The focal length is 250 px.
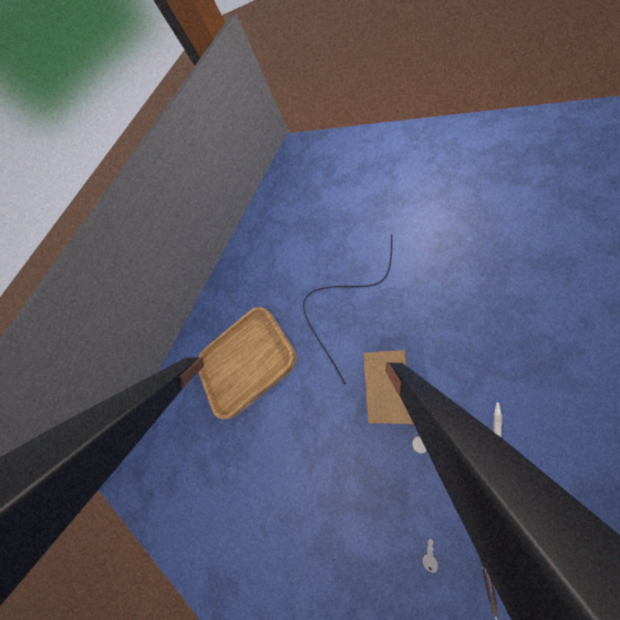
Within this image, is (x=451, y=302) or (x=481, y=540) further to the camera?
(x=451, y=302)

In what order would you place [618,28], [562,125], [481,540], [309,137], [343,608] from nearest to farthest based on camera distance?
1. [481,540]
2. [343,608]
3. [562,125]
4. [309,137]
5. [618,28]

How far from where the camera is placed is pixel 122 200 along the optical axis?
19.99 inches

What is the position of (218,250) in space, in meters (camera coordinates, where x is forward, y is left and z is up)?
(0.737, 0.271, 0.176)

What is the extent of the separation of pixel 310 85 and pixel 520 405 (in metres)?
2.751

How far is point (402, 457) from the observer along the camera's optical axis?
398 millimetres

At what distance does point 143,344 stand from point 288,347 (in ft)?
1.240

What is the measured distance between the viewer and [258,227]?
2.405ft

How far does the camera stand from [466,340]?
426mm

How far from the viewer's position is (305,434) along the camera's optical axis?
46.6 cm

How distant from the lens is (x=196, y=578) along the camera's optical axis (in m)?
0.443

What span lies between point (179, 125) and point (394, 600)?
944mm

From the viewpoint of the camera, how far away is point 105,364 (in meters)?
0.554

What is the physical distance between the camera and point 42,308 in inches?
17.56

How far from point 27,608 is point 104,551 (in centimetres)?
54.4

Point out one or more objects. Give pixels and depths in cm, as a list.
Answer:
- cylinder (419, 445): 37.5 cm
- box (383, 390): 37.4 cm
- tray (245, 362): 57.1 cm
- key (430, 558): 34.1 cm

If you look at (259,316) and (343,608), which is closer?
(343,608)

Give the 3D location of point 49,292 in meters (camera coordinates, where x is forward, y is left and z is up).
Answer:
(0.448, 0.471, 0.031)
